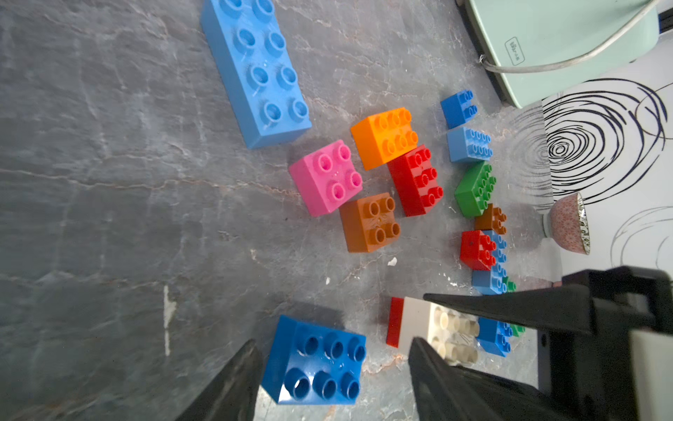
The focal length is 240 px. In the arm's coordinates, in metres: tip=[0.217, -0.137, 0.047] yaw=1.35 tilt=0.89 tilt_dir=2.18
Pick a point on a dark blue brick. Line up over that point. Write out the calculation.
Dark blue brick: pixel (316, 360)
Spot straight below the gripper: (308, 333)
Error right in the picture ≈ 0.006 m
Error up in the picture ≈ -0.013 m
Picture right, in the arm's axes = (cos(yaw), sin(yaw)) = (cos(1.35), sin(1.35)) = (0.219, 0.976)
Picture up, in the arm's axes = (-sin(yaw), cos(yaw)) = (-0.976, 0.219)
Move = error right * picture right + error up * picture up = 0.006 * (0.219, 0.976) + (-0.013) * (-0.976, 0.219) = (0.014, 0.003) m
Target = tip + move = (0.217, -0.137) + (0.014, 0.003) = (0.231, -0.134) m
Length of the move = sqrt(0.014^2 + 0.003^2) = 0.014 m
Lined up before moving (within 0.02 m)? 0.014 < 0.02, so yes
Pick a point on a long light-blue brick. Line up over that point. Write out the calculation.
Long light-blue brick: pixel (254, 69)
Spot straight below the gripper: (308, 333)
Error right in the picture ≈ -0.029 m
Error up in the picture ≈ 0.112 m
Picture right, in the arm's axes = (cos(yaw), sin(yaw)) = (cos(1.35), sin(1.35)) = (0.219, 0.976)
Picture up, in the arm's axes = (-sin(yaw), cos(yaw)) = (-0.976, 0.219)
Move = error right * picture right + error up * picture up = -0.029 * (0.219, 0.976) + 0.112 * (-0.976, 0.219) = (-0.116, -0.004) m
Target = tip + move = (0.217, -0.137) + (-0.116, -0.004) = (0.101, -0.141) m
Length of the move = sqrt((-0.116)^2 + (-0.004)^2) = 0.116 m
Lined up before moving (within 0.02 m)? 0.116 >= 0.02, so no
